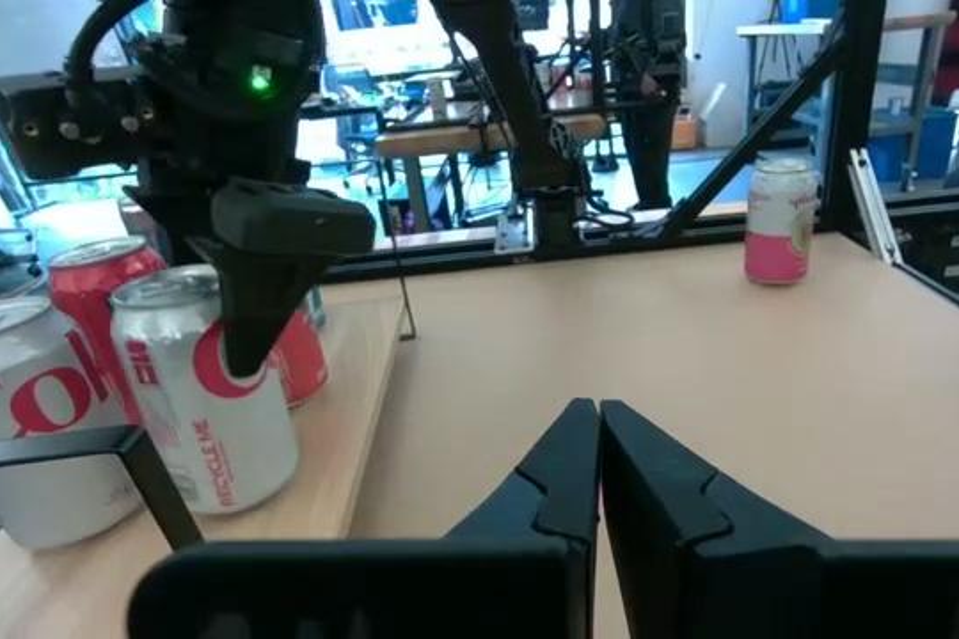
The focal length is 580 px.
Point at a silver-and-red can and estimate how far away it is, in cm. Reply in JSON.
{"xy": [208, 418], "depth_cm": 28.0}
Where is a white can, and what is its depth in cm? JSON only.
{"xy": [48, 503], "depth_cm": 28.5}
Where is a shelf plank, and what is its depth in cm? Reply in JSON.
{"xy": [368, 426], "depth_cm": 38.6}
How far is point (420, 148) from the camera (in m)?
1.61
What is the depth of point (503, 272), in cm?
73.2
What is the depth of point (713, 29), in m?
3.35
